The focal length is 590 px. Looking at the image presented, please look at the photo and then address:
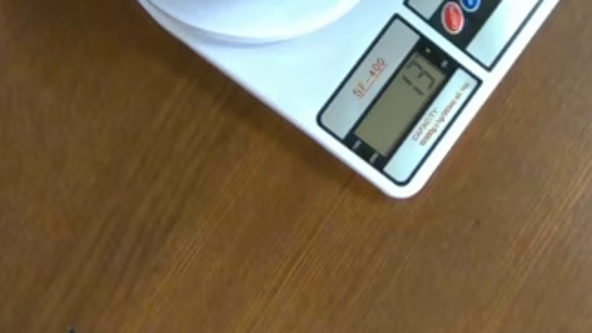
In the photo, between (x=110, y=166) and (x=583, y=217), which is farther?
(x=110, y=166)

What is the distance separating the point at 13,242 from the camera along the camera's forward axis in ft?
1.060

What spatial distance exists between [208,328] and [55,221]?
0.315 ft

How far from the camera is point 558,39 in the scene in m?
0.301

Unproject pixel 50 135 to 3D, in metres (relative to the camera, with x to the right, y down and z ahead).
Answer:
(-0.125, -0.016, 0.327)

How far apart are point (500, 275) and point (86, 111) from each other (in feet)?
0.757

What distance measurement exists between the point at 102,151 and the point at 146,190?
31 millimetres

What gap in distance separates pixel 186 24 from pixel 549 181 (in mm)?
197

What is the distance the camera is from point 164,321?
310mm

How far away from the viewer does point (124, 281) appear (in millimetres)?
314

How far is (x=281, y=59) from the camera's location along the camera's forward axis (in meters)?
0.291

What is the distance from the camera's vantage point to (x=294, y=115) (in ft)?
0.950

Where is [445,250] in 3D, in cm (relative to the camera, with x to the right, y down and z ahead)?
(7.7, 4.3, 29.7)

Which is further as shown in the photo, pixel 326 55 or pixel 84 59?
pixel 84 59

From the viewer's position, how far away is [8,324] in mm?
319

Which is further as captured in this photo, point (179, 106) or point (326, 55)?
point (179, 106)

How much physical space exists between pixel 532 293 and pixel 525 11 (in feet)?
0.475

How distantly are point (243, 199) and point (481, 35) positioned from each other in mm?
147

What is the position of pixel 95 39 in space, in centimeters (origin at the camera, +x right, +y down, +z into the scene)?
(-10.3, -6.7, 33.0)

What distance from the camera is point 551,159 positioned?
0.968 feet

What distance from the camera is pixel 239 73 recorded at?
294 millimetres
